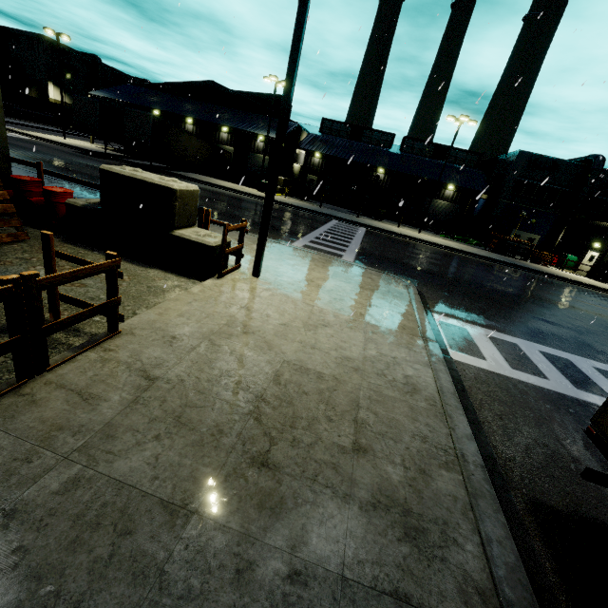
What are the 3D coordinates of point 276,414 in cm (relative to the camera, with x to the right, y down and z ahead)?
(-33, 134, 368)

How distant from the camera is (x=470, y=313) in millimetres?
10297

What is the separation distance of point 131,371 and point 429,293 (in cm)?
1037

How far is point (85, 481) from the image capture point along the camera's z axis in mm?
2512

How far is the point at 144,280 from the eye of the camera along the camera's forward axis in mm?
6523

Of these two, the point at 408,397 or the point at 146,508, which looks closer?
the point at 146,508

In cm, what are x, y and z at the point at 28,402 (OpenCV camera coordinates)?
(-277, 99, 305)

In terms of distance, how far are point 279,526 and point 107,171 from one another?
7.68 meters

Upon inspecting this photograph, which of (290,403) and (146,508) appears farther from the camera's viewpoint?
(290,403)

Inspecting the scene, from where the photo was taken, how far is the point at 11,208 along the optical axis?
22.0 feet

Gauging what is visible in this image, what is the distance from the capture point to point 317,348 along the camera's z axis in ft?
17.5

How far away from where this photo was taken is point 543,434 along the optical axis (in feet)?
16.4

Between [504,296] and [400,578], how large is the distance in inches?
567

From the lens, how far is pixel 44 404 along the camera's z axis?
3076 millimetres

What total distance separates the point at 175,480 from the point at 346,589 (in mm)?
1613

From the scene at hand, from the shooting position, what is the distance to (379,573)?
239 cm

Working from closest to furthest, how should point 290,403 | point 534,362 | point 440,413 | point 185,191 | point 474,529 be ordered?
1. point 474,529
2. point 290,403
3. point 440,413
4. point 185,191
5. point 534,362

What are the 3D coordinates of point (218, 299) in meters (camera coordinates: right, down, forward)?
(-1.74, -0.09, 6.16)

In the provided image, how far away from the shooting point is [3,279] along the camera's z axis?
2764 mm

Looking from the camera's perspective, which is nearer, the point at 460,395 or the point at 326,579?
the point at 326,579

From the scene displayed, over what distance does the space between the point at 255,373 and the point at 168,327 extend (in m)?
1.69

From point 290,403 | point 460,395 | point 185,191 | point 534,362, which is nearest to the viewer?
point 290,403

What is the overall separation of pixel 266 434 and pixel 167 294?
4.00m
